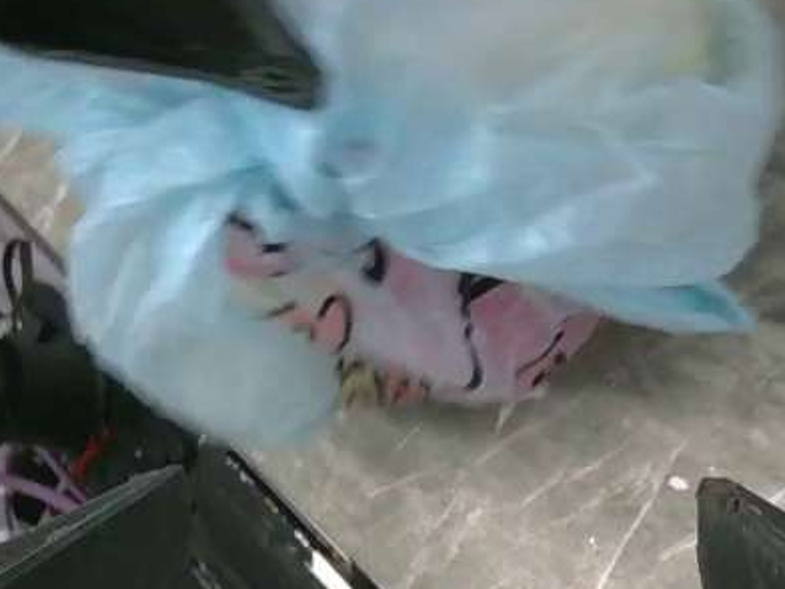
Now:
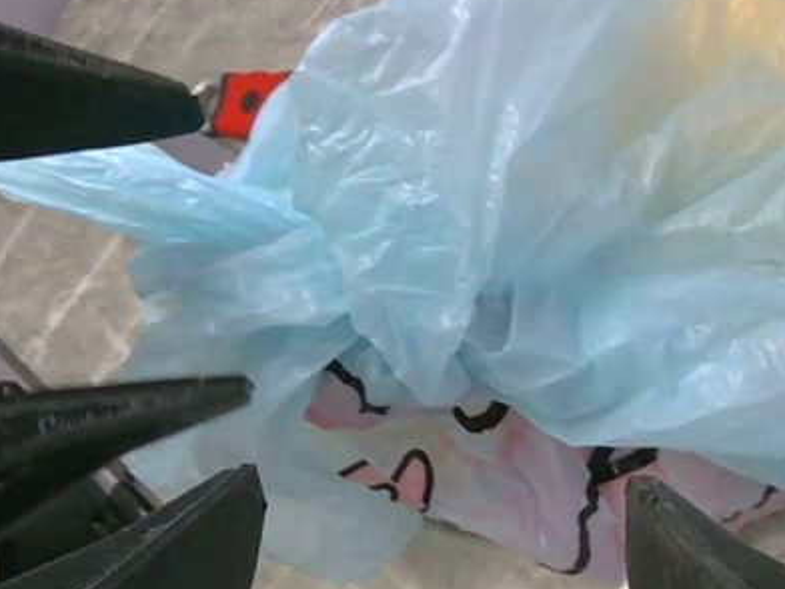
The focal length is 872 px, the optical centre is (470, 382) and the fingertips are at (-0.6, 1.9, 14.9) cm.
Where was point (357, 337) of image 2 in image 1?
[245, 187]
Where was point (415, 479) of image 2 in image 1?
[335, 319]
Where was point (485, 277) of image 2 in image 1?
[338, 119]
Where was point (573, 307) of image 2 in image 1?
[423, 155]
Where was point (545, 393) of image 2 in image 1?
[404, 221]
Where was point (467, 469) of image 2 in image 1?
[373, 309]
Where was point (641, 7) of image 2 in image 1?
out of view
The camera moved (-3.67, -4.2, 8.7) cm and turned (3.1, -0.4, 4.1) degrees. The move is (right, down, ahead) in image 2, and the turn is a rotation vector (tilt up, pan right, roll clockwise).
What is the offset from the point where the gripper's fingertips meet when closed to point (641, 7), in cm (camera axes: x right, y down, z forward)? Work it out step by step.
Match in image 1: out of view, so can't triangulate
Depth: about 18.2 cm
Right of the camera = (x - centre x) * depth / focal length = (641 - 470) * 18.2 / 872 = 3.6 cm
Down from the camera = (y - centre y) * depth / focal length = (7 - 382) * 18.2 / 872 = -7.8 cm
Offset = (right, down, depth) - fingertips = (3.6, -7.8, 18.2) - (-0.6, 1.9, 14.9) = (4.2, -9.7, 3.3) cm
Between the fingers? no
